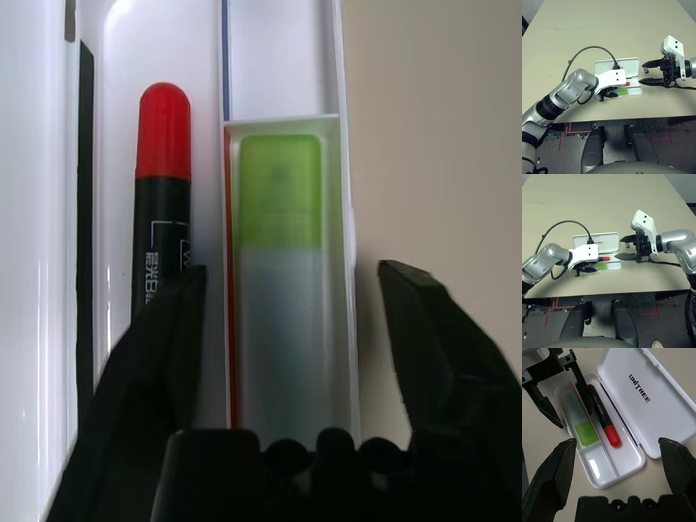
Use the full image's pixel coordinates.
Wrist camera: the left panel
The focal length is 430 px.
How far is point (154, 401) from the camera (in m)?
0.075
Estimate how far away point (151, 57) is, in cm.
14.4
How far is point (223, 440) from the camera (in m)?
0.062
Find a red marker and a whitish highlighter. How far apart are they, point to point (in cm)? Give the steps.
Red marker: pixel (162, 153), depth ≈ 13.3 cm
Whitish highlighter: pixel (279, 272), depth ≈ 12.9 cm
Offset in the image plane ≈ 5.2 cm
Depth offset = 13.3 − 12.9 = 0.4 cm
Straight-line distance = √(offset in the image plane² + depth offset²) = √(5.2² + 0.4²) = 5.2 cm
